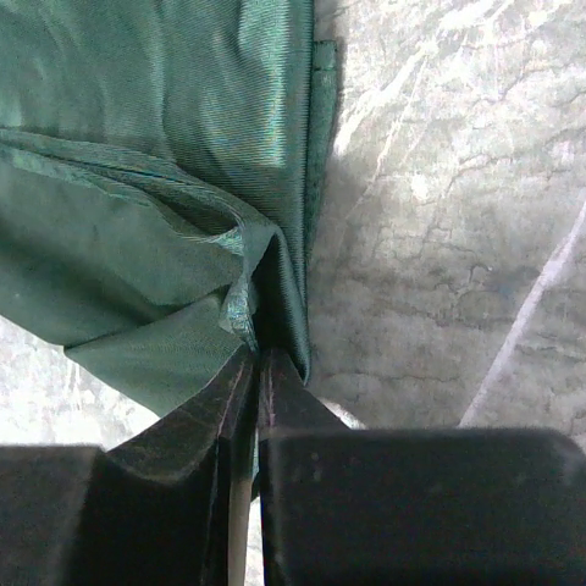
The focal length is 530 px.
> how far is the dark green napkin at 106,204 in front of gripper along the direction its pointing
roughly 73 millimeters
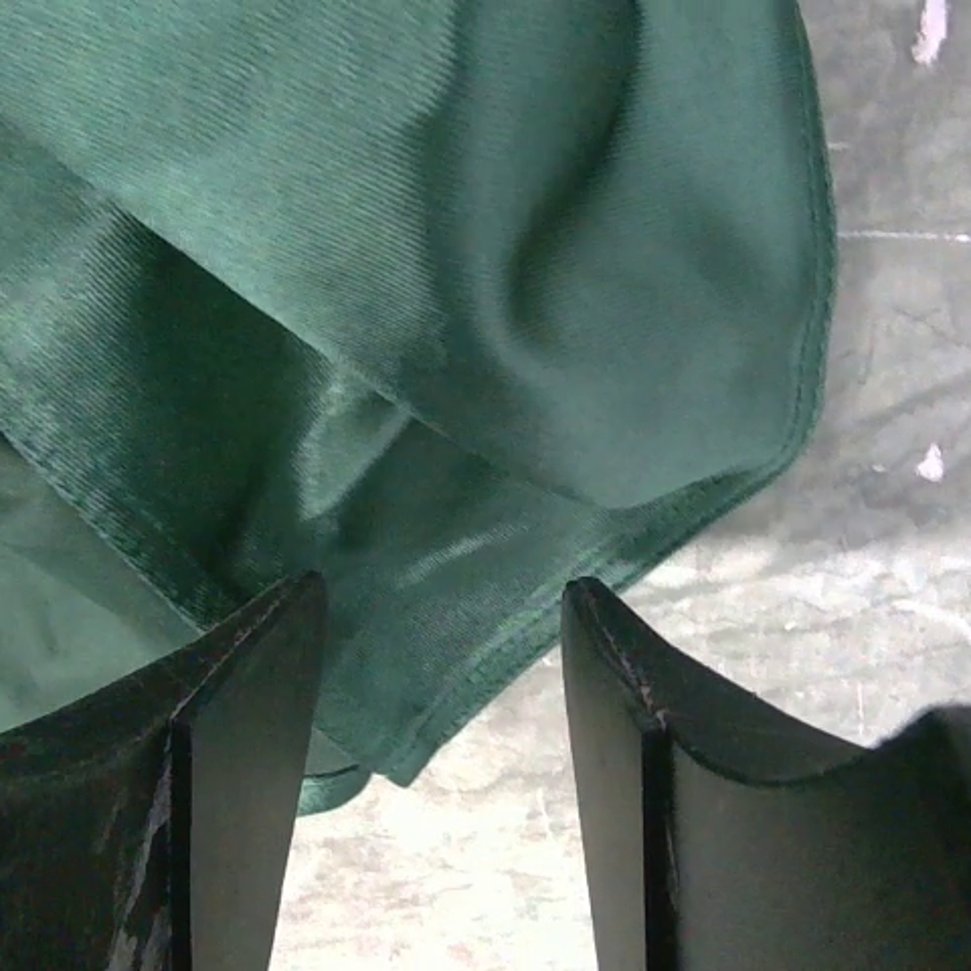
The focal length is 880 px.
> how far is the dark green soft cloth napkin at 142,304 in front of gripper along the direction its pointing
roughly 15 millimeters
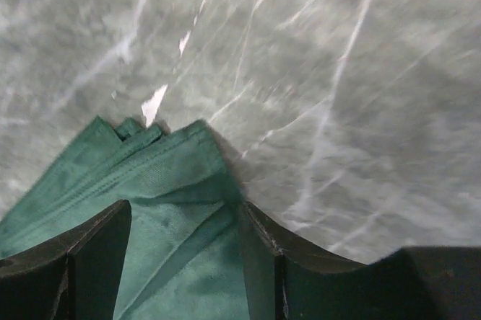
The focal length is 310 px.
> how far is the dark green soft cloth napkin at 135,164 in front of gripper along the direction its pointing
roughly 34 millimeters
